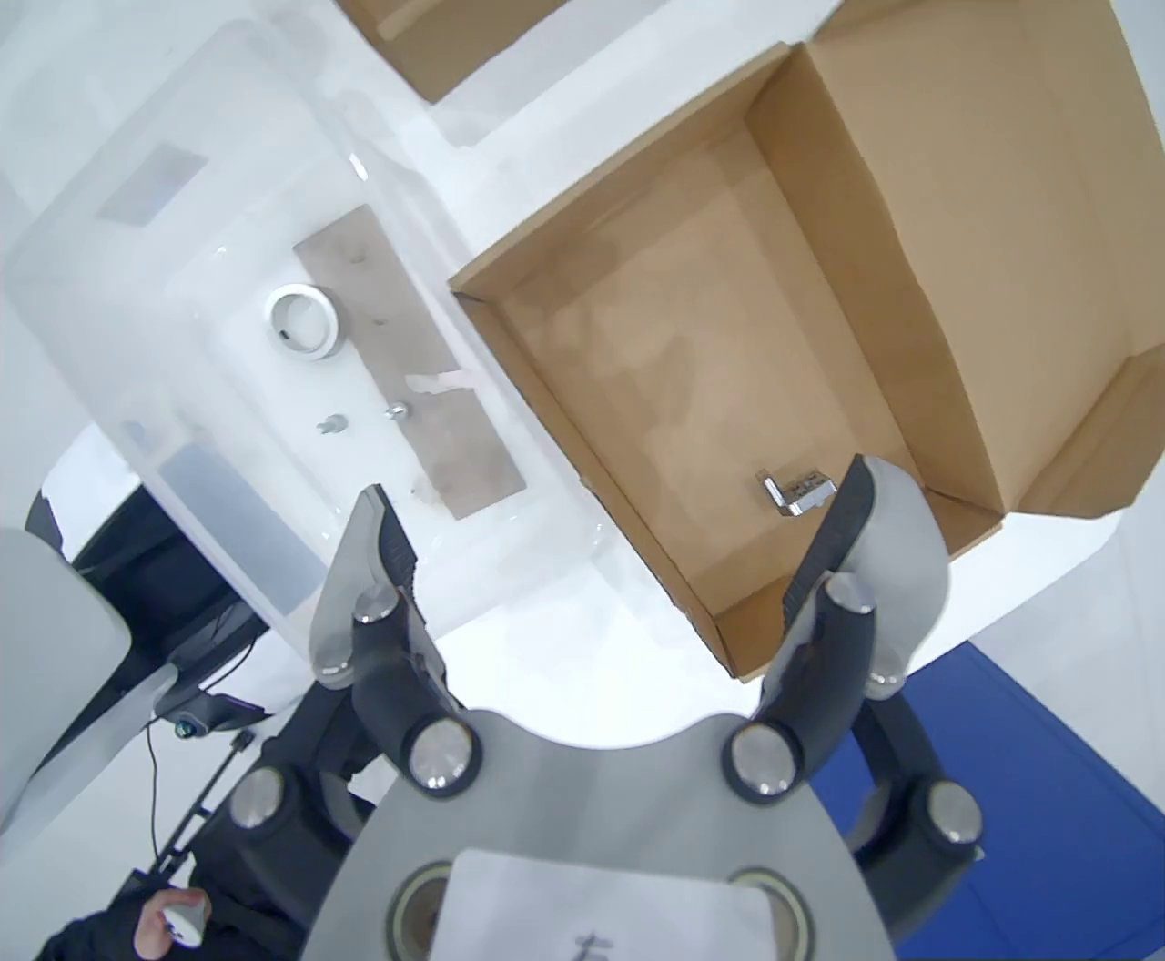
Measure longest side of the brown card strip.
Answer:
approx. 21.8cm
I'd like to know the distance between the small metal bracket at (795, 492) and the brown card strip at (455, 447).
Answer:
approx. 25.0cm
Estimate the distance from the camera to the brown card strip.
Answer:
approx. 31.6cm
